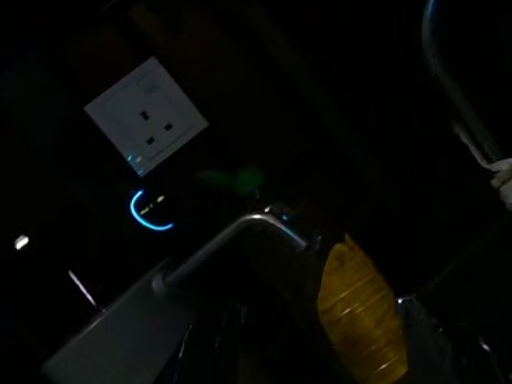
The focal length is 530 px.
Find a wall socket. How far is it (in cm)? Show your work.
Location: (146, 116)
Edge pixels: (118, 81), (174, 151)
Apparent span = √((174 - 118)² + (151 - 81)²) = 90 px
Real span ≈ 8.2 cm
Depth = focal length · real span / apparent span = 530 · 8.2 / 90 = 48.3 cm
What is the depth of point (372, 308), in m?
0.465
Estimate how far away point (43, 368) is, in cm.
36.7
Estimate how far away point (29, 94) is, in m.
0.483
